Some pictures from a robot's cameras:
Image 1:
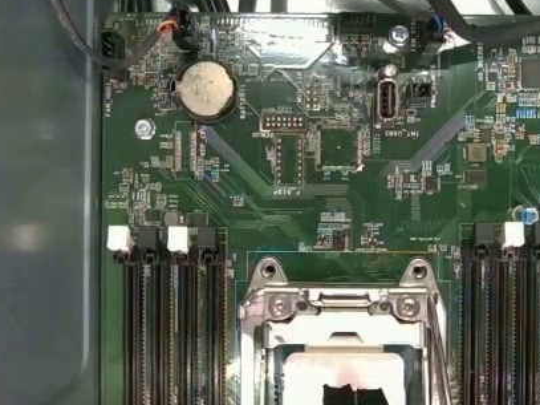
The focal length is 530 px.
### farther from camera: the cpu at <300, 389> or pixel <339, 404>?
cpu at <300, 389>

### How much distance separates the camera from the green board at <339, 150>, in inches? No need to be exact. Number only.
8

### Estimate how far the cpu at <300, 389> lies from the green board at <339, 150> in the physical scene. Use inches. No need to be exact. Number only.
3

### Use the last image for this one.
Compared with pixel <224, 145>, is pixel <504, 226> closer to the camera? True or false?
true

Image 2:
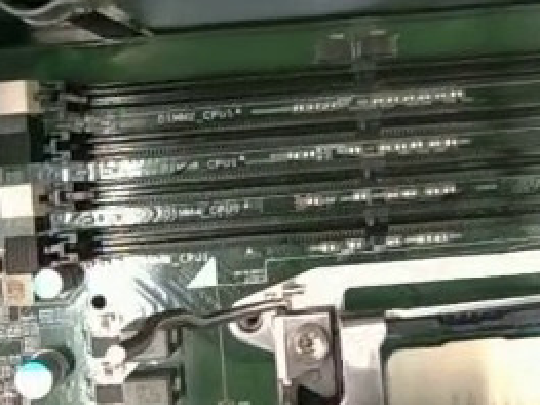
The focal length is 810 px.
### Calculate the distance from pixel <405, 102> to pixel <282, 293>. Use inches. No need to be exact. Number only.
2

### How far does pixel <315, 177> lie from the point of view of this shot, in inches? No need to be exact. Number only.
7

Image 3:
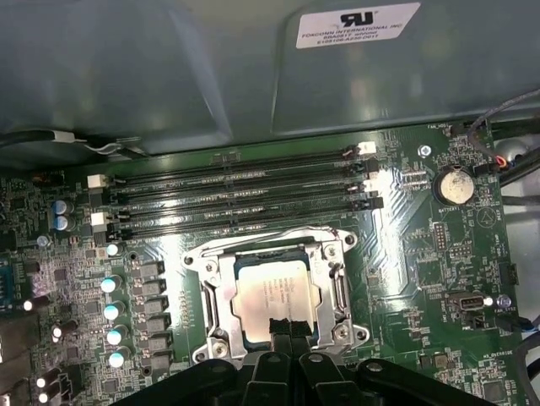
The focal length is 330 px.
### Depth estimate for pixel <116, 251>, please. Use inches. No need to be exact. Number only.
7

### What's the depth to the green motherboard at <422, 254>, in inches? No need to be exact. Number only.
8

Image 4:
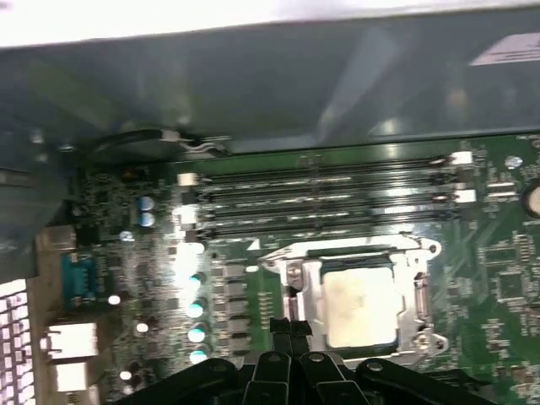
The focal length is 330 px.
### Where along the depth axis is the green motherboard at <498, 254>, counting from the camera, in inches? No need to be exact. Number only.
8

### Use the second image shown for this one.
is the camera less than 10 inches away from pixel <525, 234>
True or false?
true

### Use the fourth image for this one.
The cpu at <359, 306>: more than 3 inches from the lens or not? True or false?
true

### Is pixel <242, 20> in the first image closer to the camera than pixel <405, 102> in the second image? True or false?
false

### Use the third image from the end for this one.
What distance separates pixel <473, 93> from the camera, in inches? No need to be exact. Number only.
7

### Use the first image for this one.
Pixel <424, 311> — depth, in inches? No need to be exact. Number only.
7

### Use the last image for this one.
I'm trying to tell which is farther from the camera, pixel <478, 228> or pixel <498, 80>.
pixel <478, 228>

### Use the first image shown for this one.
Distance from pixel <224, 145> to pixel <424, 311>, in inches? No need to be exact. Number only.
4

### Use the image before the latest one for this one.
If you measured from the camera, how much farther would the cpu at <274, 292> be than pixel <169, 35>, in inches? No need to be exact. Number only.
4

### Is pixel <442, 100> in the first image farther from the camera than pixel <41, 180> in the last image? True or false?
true

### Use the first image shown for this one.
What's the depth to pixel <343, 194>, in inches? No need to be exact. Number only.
8

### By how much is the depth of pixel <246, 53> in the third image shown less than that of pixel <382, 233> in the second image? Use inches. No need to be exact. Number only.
3

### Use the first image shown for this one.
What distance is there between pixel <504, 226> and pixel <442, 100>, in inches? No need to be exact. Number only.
2

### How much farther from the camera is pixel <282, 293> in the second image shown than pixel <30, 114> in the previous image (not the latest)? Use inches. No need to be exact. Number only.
2

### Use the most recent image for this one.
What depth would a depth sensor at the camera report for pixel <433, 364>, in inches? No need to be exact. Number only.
8

